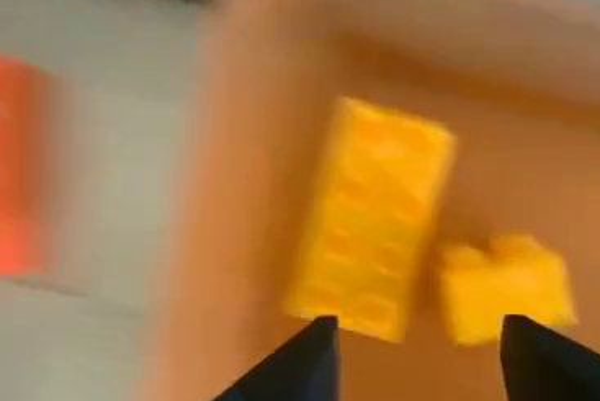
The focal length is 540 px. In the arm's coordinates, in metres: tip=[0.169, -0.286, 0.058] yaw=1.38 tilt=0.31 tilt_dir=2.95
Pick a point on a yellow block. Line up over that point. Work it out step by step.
Yellow block: at (507, 282)
Going straight down, the gripper lands at: (410, 295)
Offset right in the image ≈ 0.028 m
Offset up in the image ≈ 0.006 m
Image right, in the arm's axes = (cos(yaw), sin(yaw)) = (cos(1.38), sin(1.38)) = (0.190, 0.982)
Image up, in the arm's axes = (-sin(yaw), cos(yaw)) = (-0.982, 0.190)
Move = offset right × image right + offset up × image up = 0.028 × (0.190, 0.982) + 0.006 × (-0.982, 0.190) = (-0.001, 0.029) m
Goal = tip + move = (0.169, -0.286) + (-0.001, 0.029) = (0.168, -0.257) m
Distance to move = √((-0.001)² + 0.029²) = 0.029 m
Lined up before the move (within 0.02 m)? 0.029 ≥ 0.02, so no
